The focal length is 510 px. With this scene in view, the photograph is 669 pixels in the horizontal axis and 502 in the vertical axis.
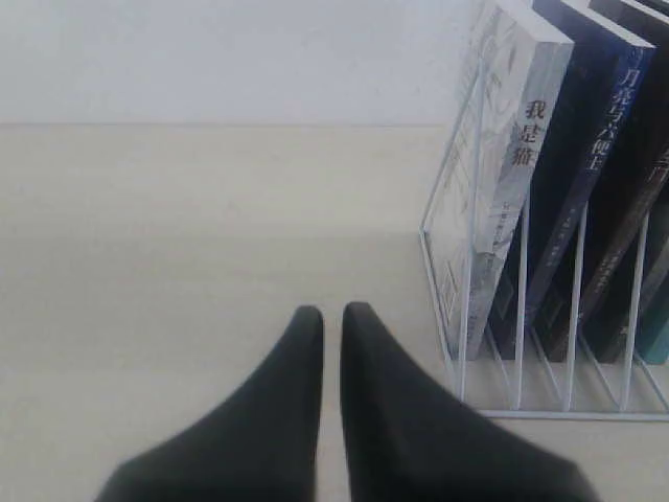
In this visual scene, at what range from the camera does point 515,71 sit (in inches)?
10.18

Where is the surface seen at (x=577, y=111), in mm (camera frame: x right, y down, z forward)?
(131, -62, 277)

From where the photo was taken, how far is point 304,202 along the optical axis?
1.699 feet

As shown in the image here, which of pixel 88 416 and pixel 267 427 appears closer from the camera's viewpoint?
pixel 267 427

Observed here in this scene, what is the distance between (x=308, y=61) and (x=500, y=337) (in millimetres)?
418

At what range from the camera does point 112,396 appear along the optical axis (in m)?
0.32

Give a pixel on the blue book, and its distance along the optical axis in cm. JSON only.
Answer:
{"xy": [584, 158], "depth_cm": 27.2}

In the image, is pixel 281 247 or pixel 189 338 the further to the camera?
pixel 281 247

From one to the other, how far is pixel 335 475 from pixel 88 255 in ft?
0.92

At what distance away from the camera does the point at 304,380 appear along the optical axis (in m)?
0.08

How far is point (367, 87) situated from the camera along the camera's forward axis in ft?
2.16

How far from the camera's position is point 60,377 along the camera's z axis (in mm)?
332

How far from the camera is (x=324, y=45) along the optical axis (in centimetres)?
62.6

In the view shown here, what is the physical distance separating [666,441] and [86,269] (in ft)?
1.39

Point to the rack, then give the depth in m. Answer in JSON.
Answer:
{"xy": [564, 413], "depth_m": 0.319}

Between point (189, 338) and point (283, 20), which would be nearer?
point (189, 338)

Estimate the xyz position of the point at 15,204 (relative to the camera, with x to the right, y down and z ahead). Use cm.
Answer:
(-30.7, -2.2, 50.3)

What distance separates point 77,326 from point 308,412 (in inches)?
13.72

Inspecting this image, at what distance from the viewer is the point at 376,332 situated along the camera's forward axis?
0.328 ft
